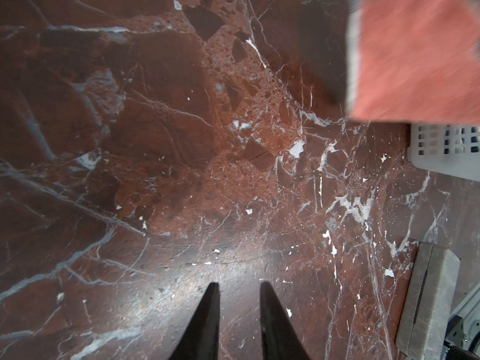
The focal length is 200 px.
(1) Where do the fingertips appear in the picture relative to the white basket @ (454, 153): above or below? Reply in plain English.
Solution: In the picture, the fingertips are below the white basket @ (454, 153).
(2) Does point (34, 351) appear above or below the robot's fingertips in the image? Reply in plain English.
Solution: Point (34, 351) appears below the robot's fingertips in the image.
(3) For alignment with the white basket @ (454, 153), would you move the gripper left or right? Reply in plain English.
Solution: For alignment with the white basket, the direction of travel is right.
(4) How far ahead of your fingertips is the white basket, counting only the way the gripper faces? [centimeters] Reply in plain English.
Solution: In the pointing direction, the distance still to close between the jaws and the white basket is 17 cm.
